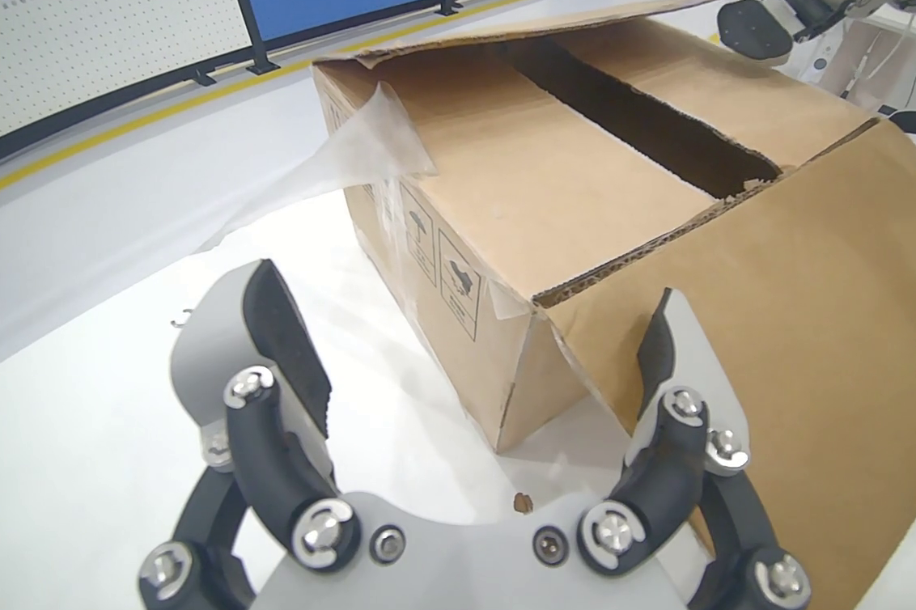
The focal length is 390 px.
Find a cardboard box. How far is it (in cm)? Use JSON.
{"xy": [612, 158], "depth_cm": 19.3}
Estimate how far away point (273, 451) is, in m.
0.07
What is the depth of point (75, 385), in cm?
26.8
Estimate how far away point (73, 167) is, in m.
1.44
